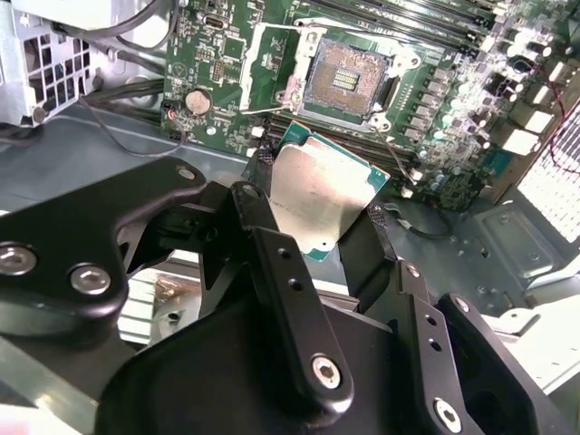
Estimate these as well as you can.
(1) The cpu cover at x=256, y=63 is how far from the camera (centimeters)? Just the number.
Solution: 28.6
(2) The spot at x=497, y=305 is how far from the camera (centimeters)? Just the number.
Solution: 24.4
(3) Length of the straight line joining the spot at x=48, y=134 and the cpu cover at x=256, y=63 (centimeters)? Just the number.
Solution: 17.3
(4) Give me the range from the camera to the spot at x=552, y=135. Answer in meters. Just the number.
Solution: 0.275
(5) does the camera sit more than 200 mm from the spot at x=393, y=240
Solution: Yes.
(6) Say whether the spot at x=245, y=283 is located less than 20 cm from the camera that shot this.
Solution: Yes.
